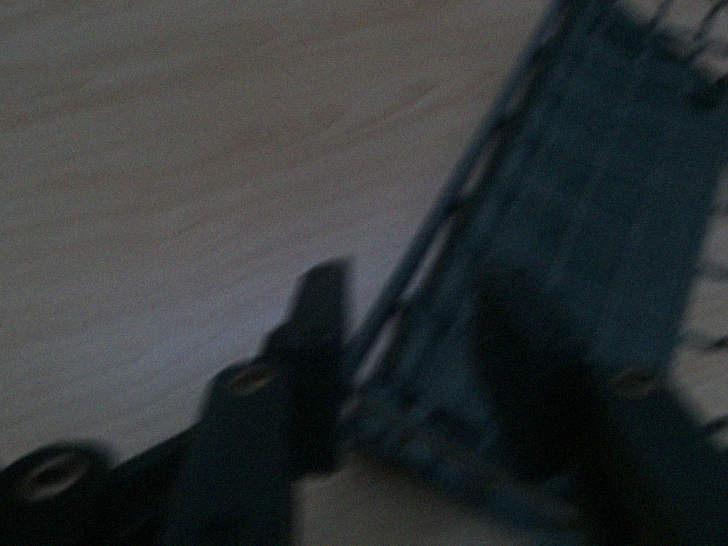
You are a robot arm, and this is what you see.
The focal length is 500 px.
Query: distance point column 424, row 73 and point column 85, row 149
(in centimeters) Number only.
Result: 17.2
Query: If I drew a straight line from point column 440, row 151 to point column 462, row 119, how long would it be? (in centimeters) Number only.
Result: 2.4
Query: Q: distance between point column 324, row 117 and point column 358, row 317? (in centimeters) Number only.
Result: 10.6
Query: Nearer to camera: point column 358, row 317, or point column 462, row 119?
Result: point column 358, row 317
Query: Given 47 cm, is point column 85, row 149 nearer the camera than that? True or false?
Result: true
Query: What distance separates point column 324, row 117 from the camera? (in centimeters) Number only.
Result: 24.4
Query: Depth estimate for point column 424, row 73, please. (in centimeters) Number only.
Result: 25.9
